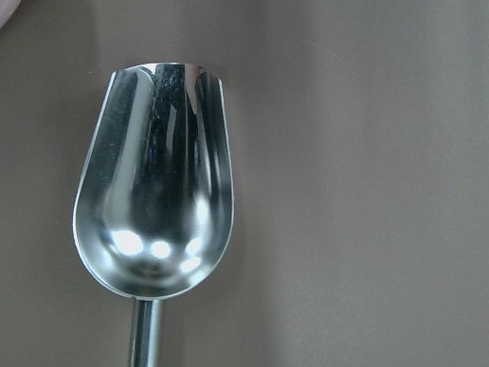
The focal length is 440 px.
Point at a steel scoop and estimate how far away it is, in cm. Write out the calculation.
Position in the image: (154, 205)
Edges: (75, 237), (228, 237)
Apparent size = 228 - 75 = 153 px
Real size ~ 9.2 cm
Depth = focal length * real size / apparent size = 440 * 9.2 / 153 = 26.5 cm
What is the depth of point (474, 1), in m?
0.269
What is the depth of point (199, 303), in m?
0.303
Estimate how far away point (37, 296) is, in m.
0.315
